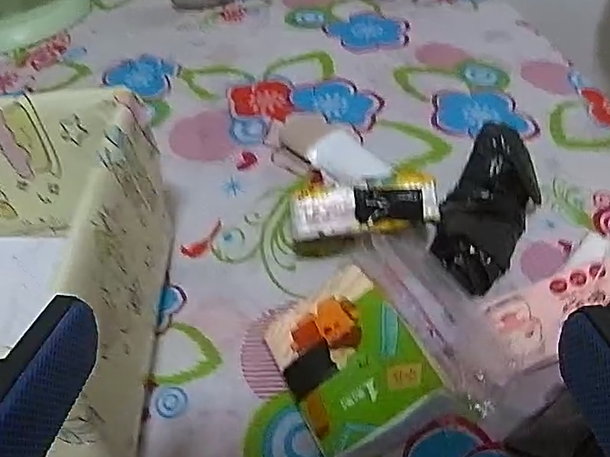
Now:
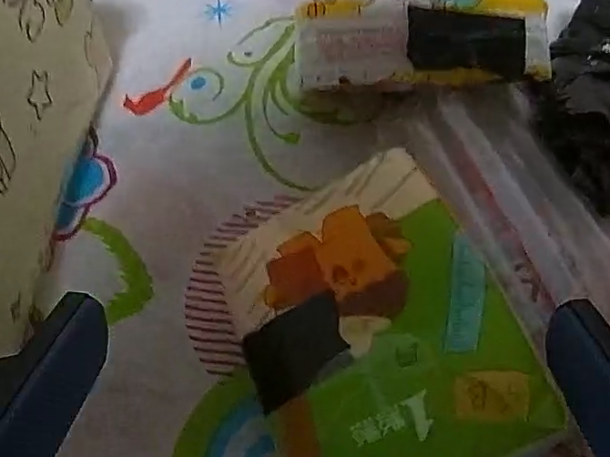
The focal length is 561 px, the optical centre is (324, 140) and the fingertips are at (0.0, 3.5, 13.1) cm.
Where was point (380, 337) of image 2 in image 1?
[350, 357]
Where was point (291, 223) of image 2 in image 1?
[301, 310]
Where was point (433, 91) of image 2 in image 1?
[372, 234]
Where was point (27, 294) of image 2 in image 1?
[147, 367]
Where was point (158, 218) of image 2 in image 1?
[217, 318]
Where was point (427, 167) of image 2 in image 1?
[369, 273]
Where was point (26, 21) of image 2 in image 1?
[141, 215]
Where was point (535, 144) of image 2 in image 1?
[434, 256]
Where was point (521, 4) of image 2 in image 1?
[420, 179]
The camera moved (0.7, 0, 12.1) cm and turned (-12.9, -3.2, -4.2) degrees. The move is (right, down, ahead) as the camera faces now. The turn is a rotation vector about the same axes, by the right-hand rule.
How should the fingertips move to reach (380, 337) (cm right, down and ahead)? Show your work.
In image 1: (350, 357)
Lens distortion: too large to triangulate
Depth ≈ 10.2 cm
Right of the camera = (x - centre x) · depth / focal length = (380 - 324) · 10.2 / 561 = 1.0 cm
Down from the camera = (y - centre y) · depth / focal length = (337 - 140) · 10.2 / 561 = 3.6 cm
Offset = (right, down, depth) - fingertips = (1.0, 3.6, 10.2) - (0.0, 3.5, 13.1) = (1.0, 0.1, -2.9) cm
Is that point where the fingertips would close? maybe
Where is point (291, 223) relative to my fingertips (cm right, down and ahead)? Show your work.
In image 1: (301, 310)
Lens distortion: too large to triangulate
Depth ≈ 12.4 cm
Right of the camera = (x - centre x) · depth / focal length = (291 - 324) · 12.4 / 561 = -0.7 cm
Down from the camera = (y - centre y) · depth / focal length = (223 - 140) · 12.4 / 561 = 1.8 cm
Offset = (right, down, depth) - fingertips = (-0.7, 1.8, 12.4) - (0.0, 3.5, 13.1) = (-0.7, -1.7, -0.7) cm
Is that point where the fingertips would close? maybe
